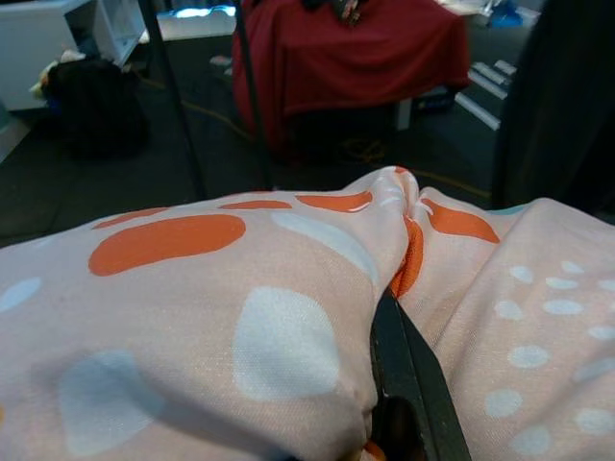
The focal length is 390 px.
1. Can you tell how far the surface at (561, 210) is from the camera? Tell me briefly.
130 mm.
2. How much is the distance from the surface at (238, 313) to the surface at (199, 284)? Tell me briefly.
Around 9 mm, point to point.
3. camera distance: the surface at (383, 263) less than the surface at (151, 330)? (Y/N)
N
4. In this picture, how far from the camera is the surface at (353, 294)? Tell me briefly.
74 mm, roughly.
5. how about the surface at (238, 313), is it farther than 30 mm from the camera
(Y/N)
Y
